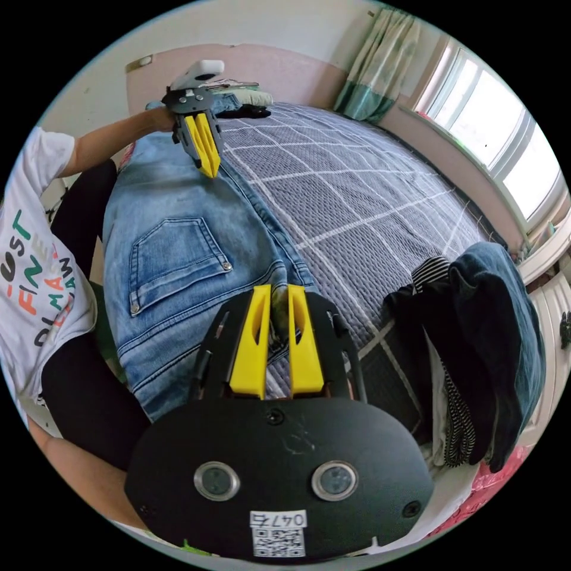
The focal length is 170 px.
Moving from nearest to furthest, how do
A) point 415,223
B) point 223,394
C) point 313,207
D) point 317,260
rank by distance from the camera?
point 223,394
point 317,260
point 313,207
point 415,223

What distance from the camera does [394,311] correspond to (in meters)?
0.241

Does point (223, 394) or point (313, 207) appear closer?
point (223, 394)

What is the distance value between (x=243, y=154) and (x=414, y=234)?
0.504 meters

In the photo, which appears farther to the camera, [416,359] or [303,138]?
[303,138]

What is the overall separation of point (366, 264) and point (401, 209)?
1.026 feet

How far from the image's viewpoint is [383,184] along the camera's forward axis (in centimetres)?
45.5

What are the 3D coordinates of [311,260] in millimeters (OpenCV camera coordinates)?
(39, -44, 259)

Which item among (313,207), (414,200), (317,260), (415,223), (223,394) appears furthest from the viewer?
(414,200)

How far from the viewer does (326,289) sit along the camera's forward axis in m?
0.243

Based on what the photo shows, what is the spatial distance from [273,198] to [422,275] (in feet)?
0.959

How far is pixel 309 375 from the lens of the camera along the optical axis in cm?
6.4

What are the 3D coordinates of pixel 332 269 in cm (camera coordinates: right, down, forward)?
(7.3, -2.9, 25.9)

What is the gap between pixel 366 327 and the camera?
230 mm

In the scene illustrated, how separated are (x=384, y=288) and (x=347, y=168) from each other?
42.0 cm

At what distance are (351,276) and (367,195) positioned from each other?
11.24 inches

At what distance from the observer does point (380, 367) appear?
20.8 centimetres

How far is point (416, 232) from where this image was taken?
0.364m

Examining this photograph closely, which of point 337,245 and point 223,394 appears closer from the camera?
point 223,394

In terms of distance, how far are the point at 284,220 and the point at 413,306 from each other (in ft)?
0.846

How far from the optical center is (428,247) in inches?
13.44

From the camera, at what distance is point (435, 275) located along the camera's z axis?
16.2cm

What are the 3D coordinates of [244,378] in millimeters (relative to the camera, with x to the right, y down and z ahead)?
(-17, 37, 61)
